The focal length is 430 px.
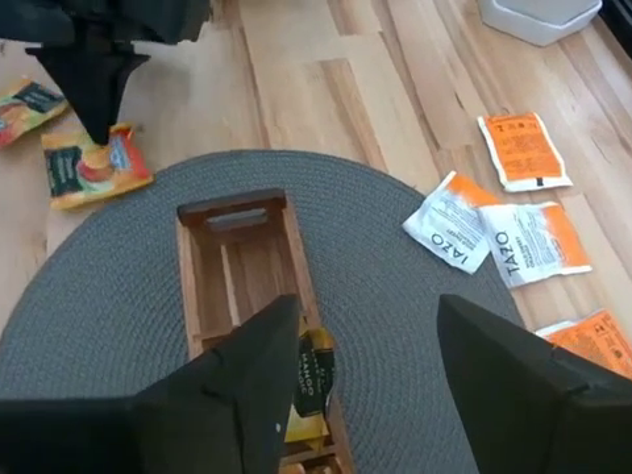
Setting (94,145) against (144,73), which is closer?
(94,145)

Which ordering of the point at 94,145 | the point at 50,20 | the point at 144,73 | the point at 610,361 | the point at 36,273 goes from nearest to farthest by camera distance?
the point at 50,20, the point at 610,361, the point at 36,273, the point at 94,145, the point at 144,73

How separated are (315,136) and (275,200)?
121mm

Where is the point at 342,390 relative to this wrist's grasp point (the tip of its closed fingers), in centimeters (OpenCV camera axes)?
(0.4, 8.5, 18.0)

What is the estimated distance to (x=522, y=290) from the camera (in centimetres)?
32.2

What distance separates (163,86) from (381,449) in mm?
357

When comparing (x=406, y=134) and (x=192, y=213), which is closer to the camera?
(x=192, y=213)

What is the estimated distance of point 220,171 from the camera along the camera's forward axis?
0.359 metres

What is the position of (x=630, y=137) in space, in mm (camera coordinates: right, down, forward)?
(295, -94, 387)

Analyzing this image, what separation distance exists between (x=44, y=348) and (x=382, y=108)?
0.332 meters

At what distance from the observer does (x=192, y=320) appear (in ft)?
0.849

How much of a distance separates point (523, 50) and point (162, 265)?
408 millimetres

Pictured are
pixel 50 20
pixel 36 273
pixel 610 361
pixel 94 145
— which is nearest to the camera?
pixel 50 20

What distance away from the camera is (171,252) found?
1.077 feet

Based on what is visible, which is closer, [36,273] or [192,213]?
[192,213]

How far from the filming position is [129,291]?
1.034 feet

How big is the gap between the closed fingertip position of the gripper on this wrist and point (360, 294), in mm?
211

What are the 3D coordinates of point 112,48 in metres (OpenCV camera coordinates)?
(-0.150, -0.139, 0.319)

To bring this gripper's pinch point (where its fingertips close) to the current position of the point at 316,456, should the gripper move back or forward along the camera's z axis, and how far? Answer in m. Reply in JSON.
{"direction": "forward", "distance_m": 0.115}

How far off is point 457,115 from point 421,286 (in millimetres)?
176

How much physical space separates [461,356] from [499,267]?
0.858 feet

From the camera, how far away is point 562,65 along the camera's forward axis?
16.68 inches

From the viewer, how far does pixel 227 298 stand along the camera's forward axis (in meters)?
0.309

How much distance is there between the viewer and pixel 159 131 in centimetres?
37.8

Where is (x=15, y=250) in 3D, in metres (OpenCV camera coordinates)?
(-0.228, 0.010, 0.329)

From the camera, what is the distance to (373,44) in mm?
430

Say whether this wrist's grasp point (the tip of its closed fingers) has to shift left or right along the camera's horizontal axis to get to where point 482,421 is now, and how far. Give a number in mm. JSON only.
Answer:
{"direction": "right", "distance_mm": 18}
